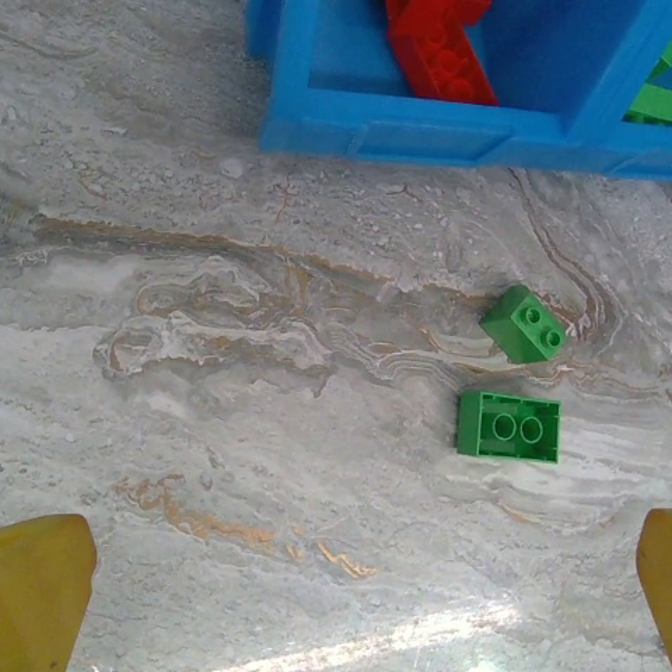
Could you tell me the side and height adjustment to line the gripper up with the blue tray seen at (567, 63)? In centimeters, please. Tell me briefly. Roughly 9.5 centimeters to the right and 7.7 centimeters up.
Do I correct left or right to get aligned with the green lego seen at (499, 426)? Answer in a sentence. That's right.
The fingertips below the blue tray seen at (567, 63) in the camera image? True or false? True.
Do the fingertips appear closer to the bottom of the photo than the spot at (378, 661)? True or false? False.
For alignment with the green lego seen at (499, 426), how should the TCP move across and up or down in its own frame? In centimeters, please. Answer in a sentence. The sideways and vertical offset from the gripper's axis to the green lego seen at (499, 426) is 7.0 centimeters to the right and 9.0 centimeters down.
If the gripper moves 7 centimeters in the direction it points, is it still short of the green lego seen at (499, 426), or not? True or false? true
